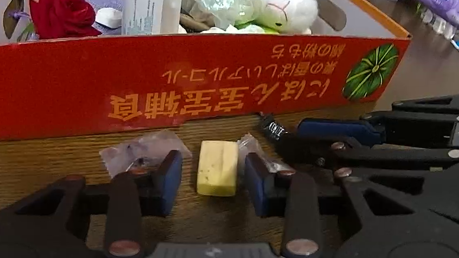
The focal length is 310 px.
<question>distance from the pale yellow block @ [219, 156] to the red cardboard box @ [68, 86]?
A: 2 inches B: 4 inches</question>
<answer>B</answer>
